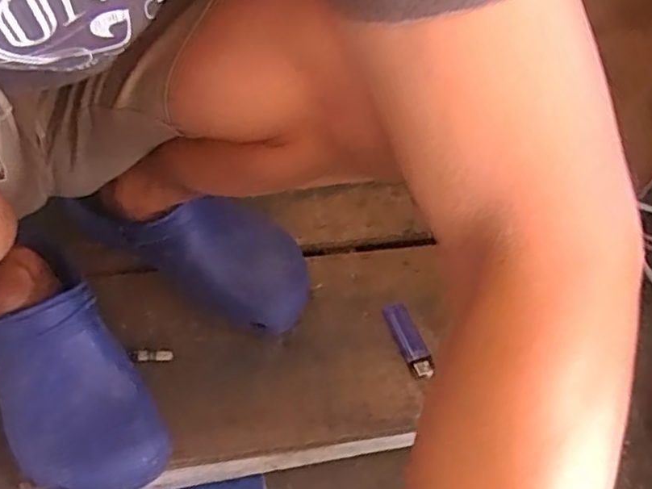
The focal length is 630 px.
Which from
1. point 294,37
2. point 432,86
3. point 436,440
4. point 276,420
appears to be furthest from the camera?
point 276,420

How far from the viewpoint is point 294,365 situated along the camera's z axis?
605mm

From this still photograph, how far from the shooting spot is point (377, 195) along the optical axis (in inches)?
29.70

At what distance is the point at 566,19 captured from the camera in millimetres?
200

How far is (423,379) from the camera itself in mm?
599

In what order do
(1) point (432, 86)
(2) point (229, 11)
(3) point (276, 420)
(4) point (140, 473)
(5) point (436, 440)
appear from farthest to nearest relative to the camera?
(3) point (276, 420) → (4) point (140, 473) → (2) point (229, 11) → (5) point (436, 440) → (1) point (432, 86)

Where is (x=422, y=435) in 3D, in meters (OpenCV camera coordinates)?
(0.036, 0.071, 0.234)

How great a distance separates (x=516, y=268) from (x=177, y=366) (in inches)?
17.68

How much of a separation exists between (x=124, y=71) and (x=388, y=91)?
0.194 metres

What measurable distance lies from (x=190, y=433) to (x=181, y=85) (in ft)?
1.131

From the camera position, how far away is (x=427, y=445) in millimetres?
226

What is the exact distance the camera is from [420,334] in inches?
24.66

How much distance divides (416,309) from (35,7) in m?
0.488

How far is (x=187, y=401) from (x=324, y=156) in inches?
13.84

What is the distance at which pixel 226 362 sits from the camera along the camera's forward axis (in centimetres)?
59.3

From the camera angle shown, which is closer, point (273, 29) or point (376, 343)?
point (273, 29)

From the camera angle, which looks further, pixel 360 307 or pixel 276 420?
pixel 360 307

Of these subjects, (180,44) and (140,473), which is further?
(140,473)

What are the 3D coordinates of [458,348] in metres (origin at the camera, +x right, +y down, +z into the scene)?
(0.046, 0.036, 0.217)

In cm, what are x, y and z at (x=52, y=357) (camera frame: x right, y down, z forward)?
(-21.9, 9.0, 49.4)

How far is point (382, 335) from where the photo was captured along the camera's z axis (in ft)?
2.072

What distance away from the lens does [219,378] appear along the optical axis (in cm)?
58.4

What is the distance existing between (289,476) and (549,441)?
489 millimetres
